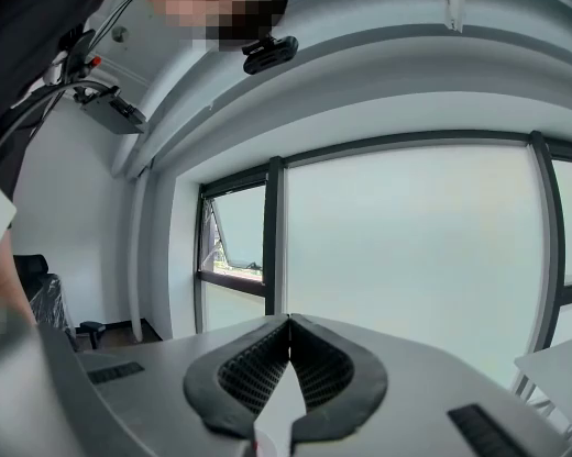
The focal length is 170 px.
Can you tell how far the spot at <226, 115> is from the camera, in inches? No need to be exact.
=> 36
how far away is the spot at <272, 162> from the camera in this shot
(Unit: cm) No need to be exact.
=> 104
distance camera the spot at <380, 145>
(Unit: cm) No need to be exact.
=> 75
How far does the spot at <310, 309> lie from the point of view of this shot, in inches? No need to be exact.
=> 36
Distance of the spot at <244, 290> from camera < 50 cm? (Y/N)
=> N
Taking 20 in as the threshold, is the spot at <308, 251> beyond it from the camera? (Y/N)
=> Y
